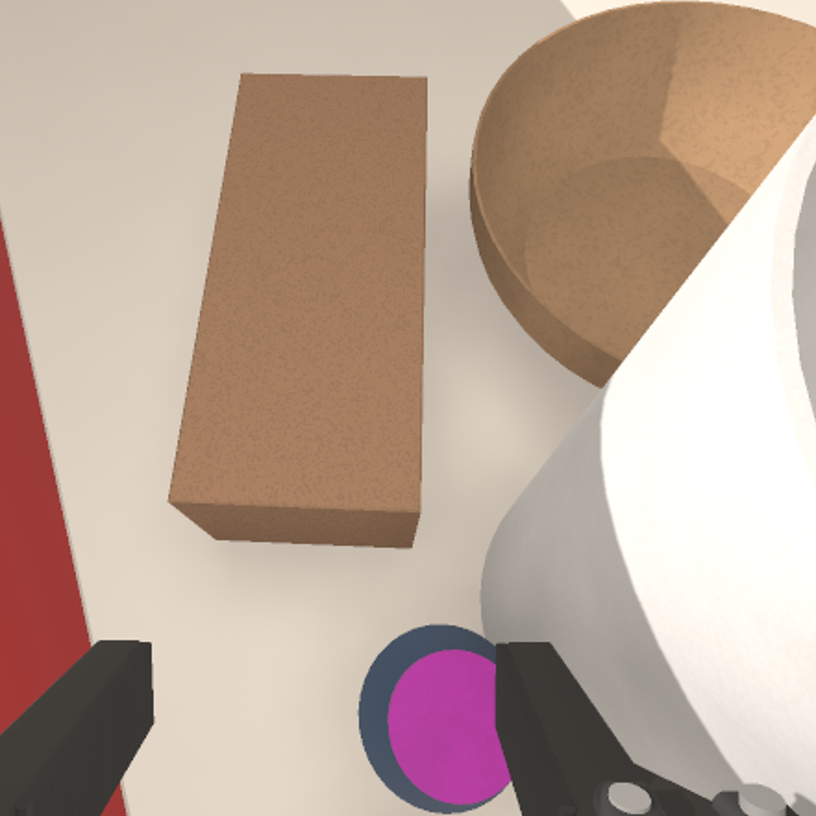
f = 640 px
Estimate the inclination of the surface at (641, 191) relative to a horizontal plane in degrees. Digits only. 0
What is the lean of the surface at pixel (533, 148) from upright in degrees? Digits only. 43
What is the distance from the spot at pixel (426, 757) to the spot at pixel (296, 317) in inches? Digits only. 5.8
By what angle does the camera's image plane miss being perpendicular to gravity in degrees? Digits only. 22
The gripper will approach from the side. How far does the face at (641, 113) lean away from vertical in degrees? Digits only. 44
